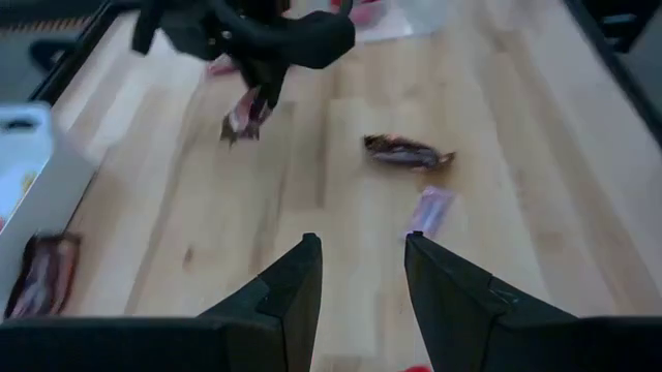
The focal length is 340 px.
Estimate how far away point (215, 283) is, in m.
0.294
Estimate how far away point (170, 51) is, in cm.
51.4
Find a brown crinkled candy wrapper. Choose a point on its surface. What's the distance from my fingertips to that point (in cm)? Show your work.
Where the fingertips would meet: at (365, 247), depth ≈ 11.0 cm
Brown crinkled candy wrapper: at (391, 149), depth ≈ 32.4 cm
Ahead = object depth - fingertip depth = 32.4 - 11.0 = 21.4 cm
Right of the fingertips ≈ 4.5 cm
Down from the fingertips ≈ -5.8 cm
Straight-line distance = √(ahead² + right² + down²) = √(21.4² + 4.5² + (-5.8)²) = 22.6 cm
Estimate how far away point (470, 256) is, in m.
0.277
